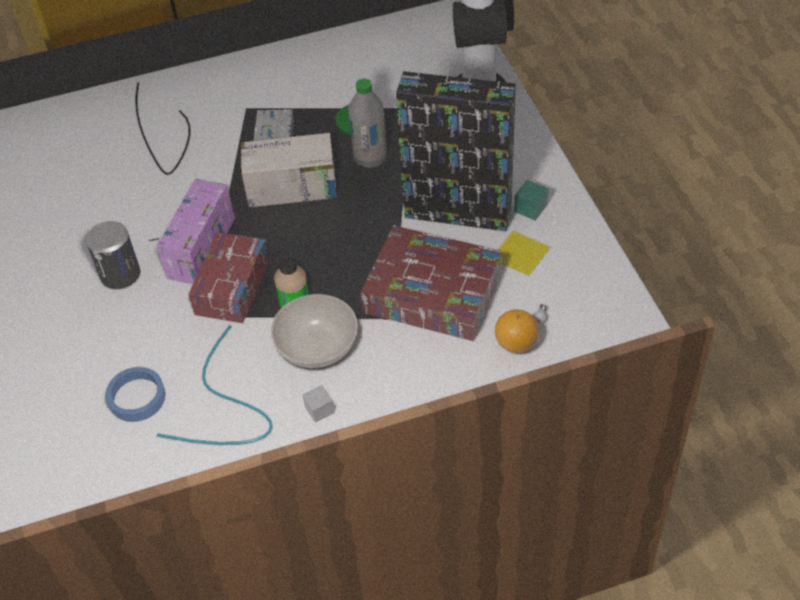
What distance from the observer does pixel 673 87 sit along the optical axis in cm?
349.5

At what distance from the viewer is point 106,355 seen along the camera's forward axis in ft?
6.647

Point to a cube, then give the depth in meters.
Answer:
(318, 403), 1.897 meters

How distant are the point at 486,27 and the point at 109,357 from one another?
91.5 cm

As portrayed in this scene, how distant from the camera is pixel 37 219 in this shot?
223.9cm

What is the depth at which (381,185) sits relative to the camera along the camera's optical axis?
7.376 ft

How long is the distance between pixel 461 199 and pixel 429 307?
0.246m

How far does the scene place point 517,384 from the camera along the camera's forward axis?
70.82 inches

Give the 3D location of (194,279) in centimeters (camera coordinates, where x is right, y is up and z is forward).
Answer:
(-36.6, 3.7, 210.1)

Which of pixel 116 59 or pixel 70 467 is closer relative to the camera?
pixel 70 467

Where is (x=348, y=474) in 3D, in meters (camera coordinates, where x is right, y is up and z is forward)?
(-0.080, -0.271, 1.830)

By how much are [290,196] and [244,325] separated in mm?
298

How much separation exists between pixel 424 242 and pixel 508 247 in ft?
0.540

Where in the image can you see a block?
(531, 200)

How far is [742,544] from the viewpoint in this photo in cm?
256.1

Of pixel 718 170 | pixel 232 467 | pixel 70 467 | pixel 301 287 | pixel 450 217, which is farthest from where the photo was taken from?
pixel 718 170

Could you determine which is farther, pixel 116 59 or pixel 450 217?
pixel 116 59

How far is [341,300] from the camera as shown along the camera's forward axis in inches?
79.15

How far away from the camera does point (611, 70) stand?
3.556 meters
